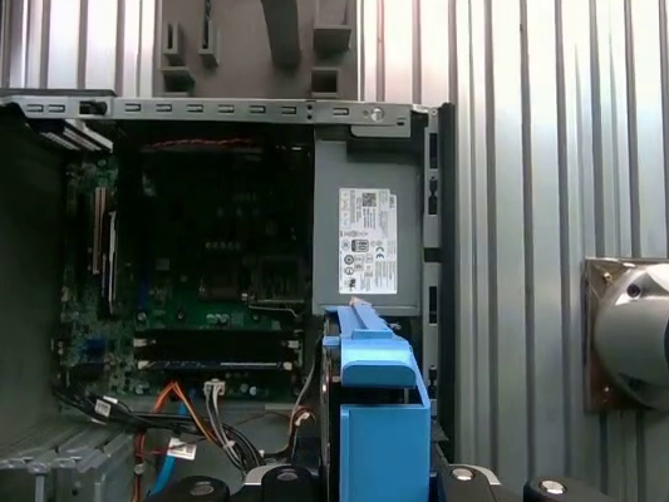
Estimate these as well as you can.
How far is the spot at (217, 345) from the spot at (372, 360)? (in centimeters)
approximately 40.5 centimeters
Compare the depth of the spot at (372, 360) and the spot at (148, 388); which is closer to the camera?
the spot at (372, 360)
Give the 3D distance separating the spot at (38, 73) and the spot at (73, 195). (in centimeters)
approximately 14.5 centimeters
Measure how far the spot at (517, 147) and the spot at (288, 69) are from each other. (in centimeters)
approximately 26.2 centimeters
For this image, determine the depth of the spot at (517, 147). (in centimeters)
approximately 54.0 centimeters
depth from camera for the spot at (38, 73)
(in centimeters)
approximately 52.7 centimeters
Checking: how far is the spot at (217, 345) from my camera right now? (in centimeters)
approximately 49.4 centimeters
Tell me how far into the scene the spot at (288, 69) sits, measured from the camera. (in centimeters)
approximately 53.0 centimeters
